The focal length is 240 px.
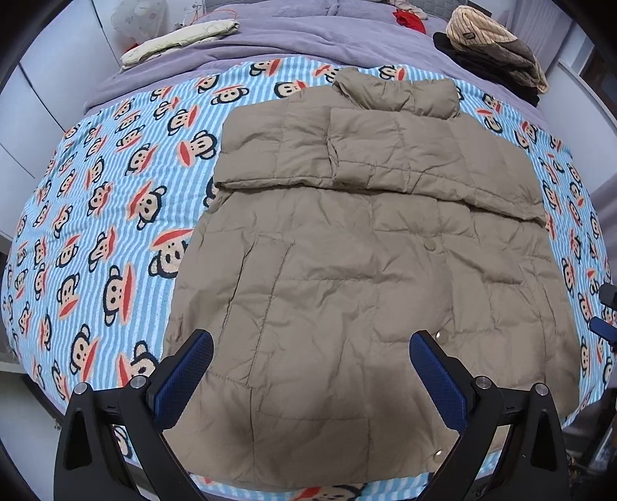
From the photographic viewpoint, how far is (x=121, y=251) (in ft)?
0.876

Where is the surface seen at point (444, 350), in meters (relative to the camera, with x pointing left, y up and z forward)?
(-0.130, -0.084, 0.194)

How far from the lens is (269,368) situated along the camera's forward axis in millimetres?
194

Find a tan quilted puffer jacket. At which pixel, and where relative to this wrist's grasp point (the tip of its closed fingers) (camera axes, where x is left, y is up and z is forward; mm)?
(367, 262), offset (-54, 36, 91)

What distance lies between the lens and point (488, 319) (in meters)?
0.205

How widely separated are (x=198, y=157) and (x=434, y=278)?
368 mm

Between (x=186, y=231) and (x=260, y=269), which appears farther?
(x=186, y=231)

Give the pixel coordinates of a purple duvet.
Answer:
(309,35)

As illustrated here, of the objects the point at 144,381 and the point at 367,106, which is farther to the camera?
the point at 367,106

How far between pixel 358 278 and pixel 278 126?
0.753 ft

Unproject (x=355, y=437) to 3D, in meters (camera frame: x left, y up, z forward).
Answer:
(-0.038, -0.147, 0.160)

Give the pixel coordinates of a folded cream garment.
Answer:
(181, 40)

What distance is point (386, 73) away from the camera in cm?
39.3

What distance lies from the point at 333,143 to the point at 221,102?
0.274 metres

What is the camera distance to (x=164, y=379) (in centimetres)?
6.6

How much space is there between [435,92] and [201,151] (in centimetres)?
41.1

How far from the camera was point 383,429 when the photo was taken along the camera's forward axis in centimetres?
16.3

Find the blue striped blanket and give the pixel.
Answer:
(96, 215)

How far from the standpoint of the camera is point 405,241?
24.6 centimetres

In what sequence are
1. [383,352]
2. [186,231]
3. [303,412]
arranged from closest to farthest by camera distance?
[303,412] < [383,352] < [186,231]

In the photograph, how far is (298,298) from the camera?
221mm
